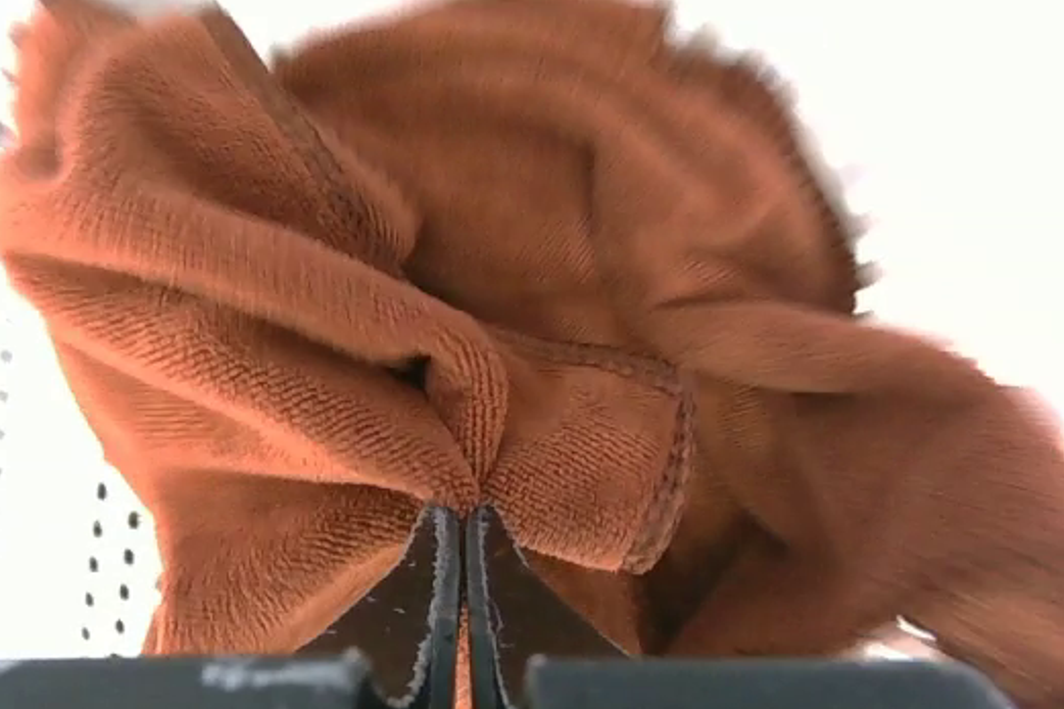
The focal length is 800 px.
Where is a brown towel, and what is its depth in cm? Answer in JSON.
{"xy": [507, 250], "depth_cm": 18.4}
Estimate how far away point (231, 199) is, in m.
0.15
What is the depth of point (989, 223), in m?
0.19
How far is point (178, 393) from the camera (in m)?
0.14
